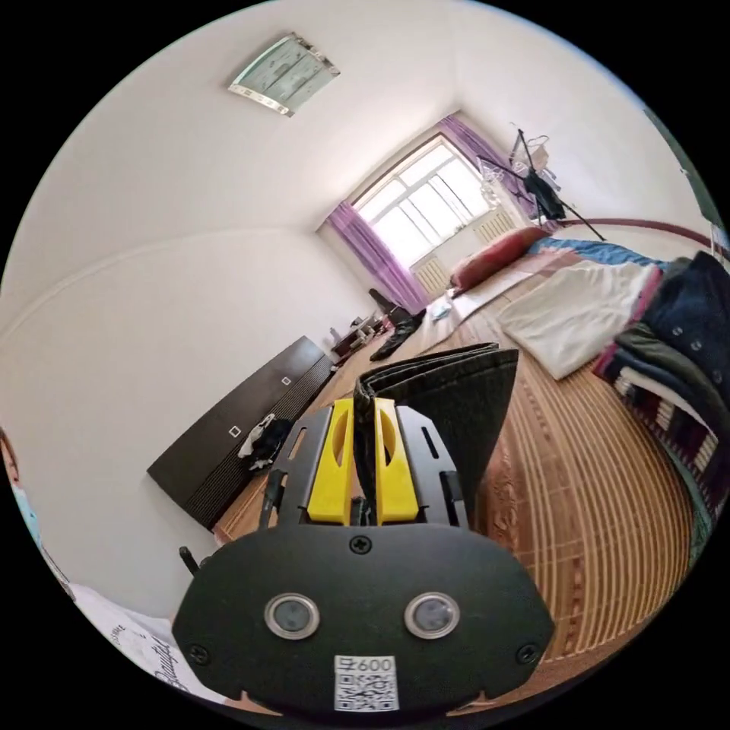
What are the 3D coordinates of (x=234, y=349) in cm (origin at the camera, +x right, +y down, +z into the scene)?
(-140.8, -25.1, 203.3)

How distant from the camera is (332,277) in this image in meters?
3.899

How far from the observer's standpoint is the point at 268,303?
258.4 centimetres

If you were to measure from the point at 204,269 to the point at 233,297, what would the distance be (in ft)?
1.869

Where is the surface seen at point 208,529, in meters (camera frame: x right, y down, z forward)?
(-1.239, 1.231, 1.129)

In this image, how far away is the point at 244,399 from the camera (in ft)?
6.153

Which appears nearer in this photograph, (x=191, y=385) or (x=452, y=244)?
(x=191, y=385)

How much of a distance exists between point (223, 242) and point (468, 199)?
14.030 ft

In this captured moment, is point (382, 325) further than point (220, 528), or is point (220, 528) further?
point (382, 325)

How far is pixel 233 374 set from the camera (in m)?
1.926

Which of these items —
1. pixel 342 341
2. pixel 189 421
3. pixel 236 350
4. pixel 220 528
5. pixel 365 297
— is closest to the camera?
pixel 220 528

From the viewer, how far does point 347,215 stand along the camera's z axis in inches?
148.06

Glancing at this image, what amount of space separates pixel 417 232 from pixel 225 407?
4.421 m

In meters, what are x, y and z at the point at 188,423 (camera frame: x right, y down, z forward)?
(-1.545, 0.435, 1.447)

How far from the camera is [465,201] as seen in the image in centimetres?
301.6

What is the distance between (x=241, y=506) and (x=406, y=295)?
4.335m

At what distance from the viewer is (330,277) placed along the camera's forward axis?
3.847 metres

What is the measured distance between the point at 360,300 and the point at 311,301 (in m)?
1.320

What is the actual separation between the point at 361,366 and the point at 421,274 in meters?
3.216

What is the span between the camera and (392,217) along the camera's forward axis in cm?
372.0

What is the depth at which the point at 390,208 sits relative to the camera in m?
3.619

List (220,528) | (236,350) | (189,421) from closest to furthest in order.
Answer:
(220,528)
(189,421)
(236,350)

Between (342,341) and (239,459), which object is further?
(342,341)
